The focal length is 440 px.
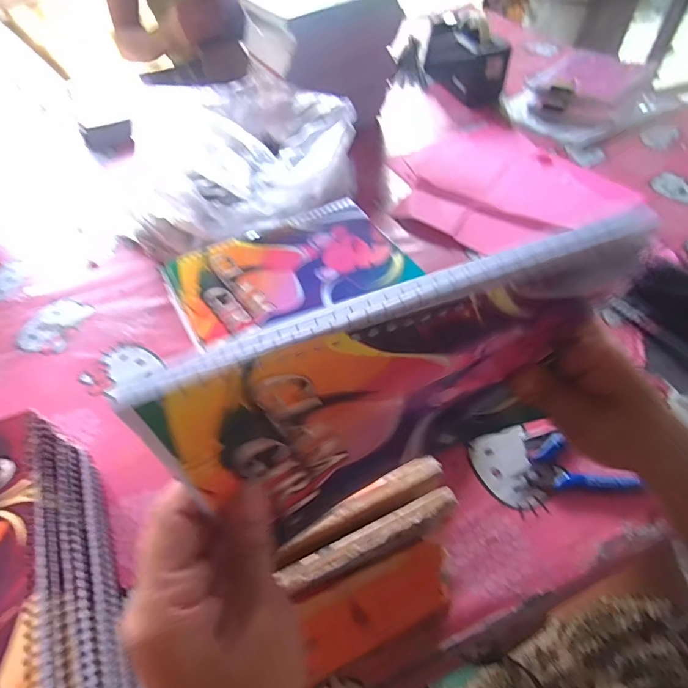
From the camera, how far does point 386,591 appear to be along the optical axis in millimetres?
330

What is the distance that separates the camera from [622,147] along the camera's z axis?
73.2 cm

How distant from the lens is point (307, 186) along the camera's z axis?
0.498 meters

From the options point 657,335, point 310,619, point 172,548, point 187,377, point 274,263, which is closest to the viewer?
point 187,377

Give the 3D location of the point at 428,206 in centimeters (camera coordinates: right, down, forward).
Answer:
(12.1, -19.6, 63.0)

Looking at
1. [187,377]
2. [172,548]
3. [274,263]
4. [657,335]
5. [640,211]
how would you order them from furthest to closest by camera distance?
[640,211], [657,335], [274,263], [172,548], [187,377]

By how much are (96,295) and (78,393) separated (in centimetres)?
15.1

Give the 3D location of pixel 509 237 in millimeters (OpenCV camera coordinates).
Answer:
(213, -137, 567)

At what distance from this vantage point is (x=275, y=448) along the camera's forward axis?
7.52 inches

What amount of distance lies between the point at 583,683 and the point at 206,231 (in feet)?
1.949

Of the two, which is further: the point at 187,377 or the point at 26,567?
the point at 26,567

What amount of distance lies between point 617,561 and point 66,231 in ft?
2.578

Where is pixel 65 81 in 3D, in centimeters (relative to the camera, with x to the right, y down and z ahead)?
(-90.3, -85.0, 143.2)

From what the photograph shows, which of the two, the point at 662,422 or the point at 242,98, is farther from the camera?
the point at 242,98

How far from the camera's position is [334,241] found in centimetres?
43.0

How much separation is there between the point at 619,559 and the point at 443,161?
0.615 metres

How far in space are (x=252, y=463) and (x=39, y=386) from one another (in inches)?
16.24

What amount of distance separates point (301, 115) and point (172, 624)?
0.602 m

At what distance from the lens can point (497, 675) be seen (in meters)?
0.486

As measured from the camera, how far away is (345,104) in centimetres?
53.9

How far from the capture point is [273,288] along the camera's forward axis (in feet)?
1.293

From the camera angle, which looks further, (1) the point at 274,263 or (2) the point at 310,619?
(1) the point at 274,263

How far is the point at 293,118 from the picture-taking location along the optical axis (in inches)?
24.78
